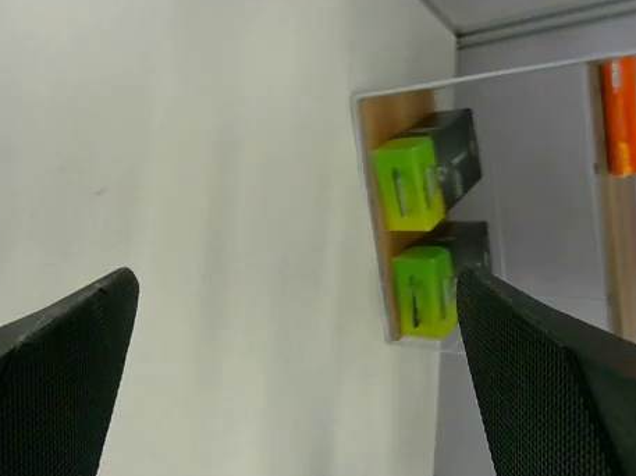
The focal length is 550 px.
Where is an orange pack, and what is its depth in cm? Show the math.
Pixel: (628, 81)
Endpoints: (625, 57), (634, 171)
Apparent size = √((634 - 625)² + (171 - 57)²) = 114 px
Actual size ≈ 9.5 cm
Depth = focal length × actual size / apparent size = 550 × 9.5 / 114 = 45.8 cm
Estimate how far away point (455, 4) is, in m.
0.815
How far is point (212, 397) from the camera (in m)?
0.444
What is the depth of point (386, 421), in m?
0.660
